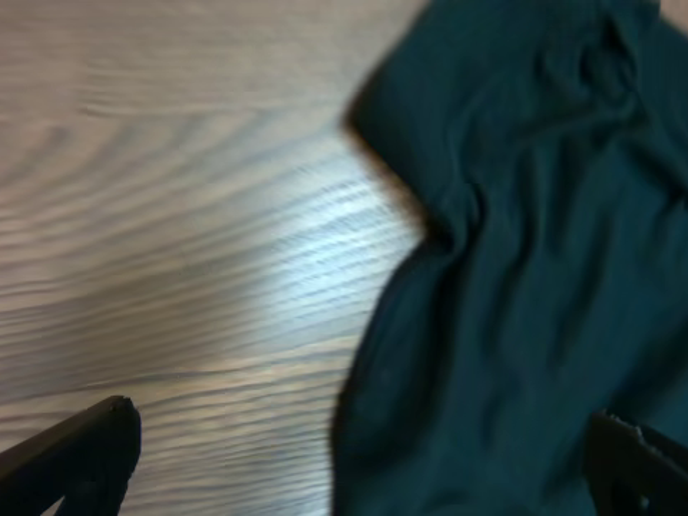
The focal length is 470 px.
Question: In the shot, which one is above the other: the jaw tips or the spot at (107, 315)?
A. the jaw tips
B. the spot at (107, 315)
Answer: B. the spot at (107, 315)

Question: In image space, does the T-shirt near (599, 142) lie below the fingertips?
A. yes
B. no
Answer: B. no

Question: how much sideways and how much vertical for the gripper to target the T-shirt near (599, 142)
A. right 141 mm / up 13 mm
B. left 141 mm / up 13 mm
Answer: A. right 141 mm / up 13 mm

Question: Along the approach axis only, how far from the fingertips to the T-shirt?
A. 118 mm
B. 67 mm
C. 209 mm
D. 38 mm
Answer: C. 209 mm

